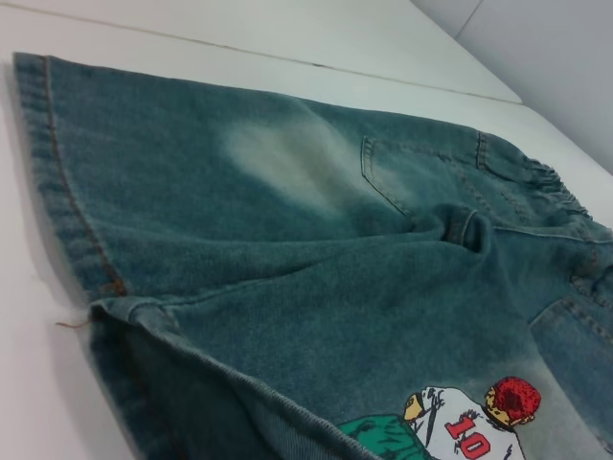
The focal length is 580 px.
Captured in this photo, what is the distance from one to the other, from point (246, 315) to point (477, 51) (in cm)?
88.3

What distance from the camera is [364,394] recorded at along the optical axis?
0.883ft

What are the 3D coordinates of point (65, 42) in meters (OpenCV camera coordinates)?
(-0.151, -0.123, 0.380)

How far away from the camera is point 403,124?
0.526m

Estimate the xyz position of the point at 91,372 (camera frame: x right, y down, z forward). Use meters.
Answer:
(-0.076, 0.051, 0.215)

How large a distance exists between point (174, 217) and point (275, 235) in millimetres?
59

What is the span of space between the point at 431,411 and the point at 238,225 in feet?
0.454

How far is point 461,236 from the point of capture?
1.202 feet

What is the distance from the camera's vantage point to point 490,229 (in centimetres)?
36.6

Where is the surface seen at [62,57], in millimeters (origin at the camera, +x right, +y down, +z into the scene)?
(-147, -109, 364)

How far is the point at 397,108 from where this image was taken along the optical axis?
1.985 feet

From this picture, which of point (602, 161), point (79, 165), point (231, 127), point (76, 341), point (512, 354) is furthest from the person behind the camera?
point (602, 161)

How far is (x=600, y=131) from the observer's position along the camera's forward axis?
886 mm

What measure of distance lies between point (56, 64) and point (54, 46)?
0.128 feet

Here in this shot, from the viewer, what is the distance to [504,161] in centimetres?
57.2

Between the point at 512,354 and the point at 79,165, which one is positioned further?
the point at 512,354

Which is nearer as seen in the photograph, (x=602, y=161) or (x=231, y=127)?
(x=231, y=127)

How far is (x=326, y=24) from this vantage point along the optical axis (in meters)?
0.703

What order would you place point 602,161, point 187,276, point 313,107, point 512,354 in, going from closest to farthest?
point 187,276 → point 512,354 → point 313,107 → point 602,161

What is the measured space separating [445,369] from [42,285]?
0.203 metres

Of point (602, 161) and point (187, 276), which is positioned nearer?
point (187, 276)

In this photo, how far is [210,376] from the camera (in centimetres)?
20.9

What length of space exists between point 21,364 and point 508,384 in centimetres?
23.9
